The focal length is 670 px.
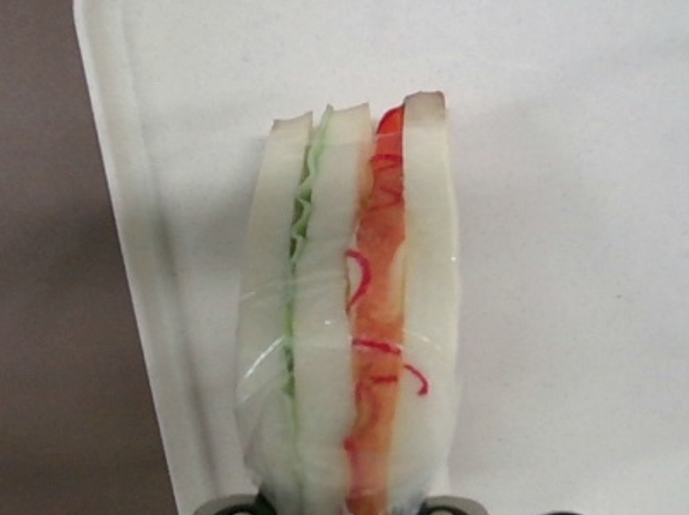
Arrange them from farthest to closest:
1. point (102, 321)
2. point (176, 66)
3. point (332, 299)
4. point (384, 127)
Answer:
point (102, 321), point (176, 66), point (384, 127), point (332, 299)

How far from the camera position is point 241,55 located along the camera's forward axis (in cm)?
22.0

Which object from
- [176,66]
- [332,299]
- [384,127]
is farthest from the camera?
[176,66]

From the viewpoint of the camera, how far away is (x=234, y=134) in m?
0.23

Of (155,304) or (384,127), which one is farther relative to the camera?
(155,304)

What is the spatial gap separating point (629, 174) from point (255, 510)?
0.542 feet

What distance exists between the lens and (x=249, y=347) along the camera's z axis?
14.6 centimetres

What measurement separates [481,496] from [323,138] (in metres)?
0.15

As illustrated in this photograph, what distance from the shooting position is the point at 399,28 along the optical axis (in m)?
0.21

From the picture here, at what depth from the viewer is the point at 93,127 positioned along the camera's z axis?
229 millimetres

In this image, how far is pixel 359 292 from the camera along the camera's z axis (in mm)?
147

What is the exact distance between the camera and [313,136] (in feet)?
0.61

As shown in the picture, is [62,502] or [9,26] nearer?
[9,26]

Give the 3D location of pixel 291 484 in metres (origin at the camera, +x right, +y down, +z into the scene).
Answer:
(-0.010, 0.043, 0.127)

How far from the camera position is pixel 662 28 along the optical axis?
209mm

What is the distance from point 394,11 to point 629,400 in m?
0.16

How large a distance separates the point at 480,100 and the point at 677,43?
0.221ft

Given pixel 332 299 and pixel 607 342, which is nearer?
pixel 332 299

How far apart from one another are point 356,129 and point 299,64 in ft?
0.16

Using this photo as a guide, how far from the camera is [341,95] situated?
22.0cm

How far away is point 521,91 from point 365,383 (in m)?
0.13

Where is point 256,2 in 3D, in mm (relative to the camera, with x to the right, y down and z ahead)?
(-28, -82, 216)

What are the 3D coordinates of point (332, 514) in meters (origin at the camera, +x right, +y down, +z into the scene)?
(-0.002, 0.046, 0.121)
